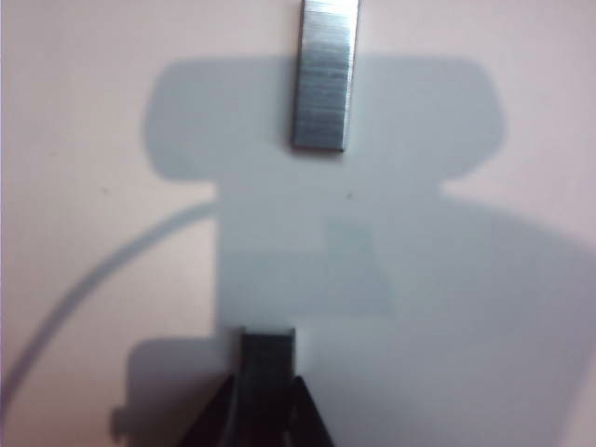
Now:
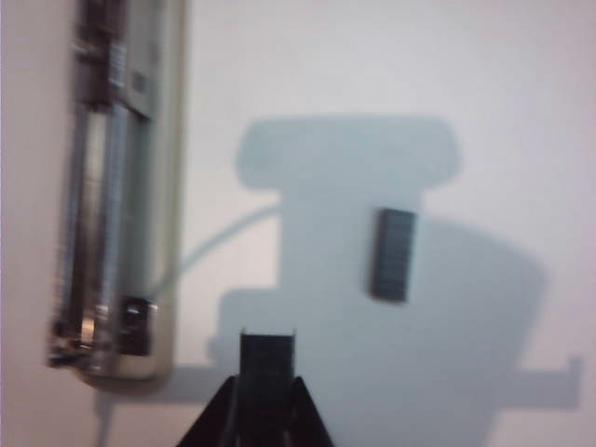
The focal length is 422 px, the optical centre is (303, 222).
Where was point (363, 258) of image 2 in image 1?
[264, 89]
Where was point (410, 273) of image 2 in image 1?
[340, 102]
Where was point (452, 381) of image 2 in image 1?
[421, 277]
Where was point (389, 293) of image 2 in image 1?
[309, 141]
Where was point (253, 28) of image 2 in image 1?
out of view
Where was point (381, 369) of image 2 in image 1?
[308, 269]
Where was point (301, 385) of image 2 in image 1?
on the gripper
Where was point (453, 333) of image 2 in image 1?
[420, 202]
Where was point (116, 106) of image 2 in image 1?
out of view
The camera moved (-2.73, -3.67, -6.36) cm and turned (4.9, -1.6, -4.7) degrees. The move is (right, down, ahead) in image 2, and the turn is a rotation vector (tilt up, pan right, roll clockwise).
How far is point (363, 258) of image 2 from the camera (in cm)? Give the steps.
Same point in image 1: (264, 89)
Lens distortion: small
With the camera's turn undone = (264, 89) rotated by (-4.9, 1.6, 4.7) degrees = (286, 126)
Parallax in y = 126 - 258 = -132 px
Pixels from centre = 126 - 222 = -96 px
Depth = (focal length · move down - pixels from centre · move ahead) / parallax = (422 · (-3.67) - (-96) · (-6.36)) / (-132) = (-1548.74 - 610.56) / (-132) = -2159.3 / (-132) = 16.4 cm
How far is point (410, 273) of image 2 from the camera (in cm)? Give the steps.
Same point in image 1: (340, 102)
Lens distortion: small
With the camera's turn undone = (340, 102) rotated by (-4.9, 1.6, 4.7) degrees = (359, 144)
Parallax in y = 144 - 273 = -129 px
Pixels from centre = 144 - 222 = -78 px
Depth = (focal length · move down - pixels from centre · move ahead) / parallax = (422 · (-3.67) - (-78) · (-6.36)) / (-129) = (-1548.74 - 496.08) / (-129) = -2044.82 / (-129) = 15.9 cm
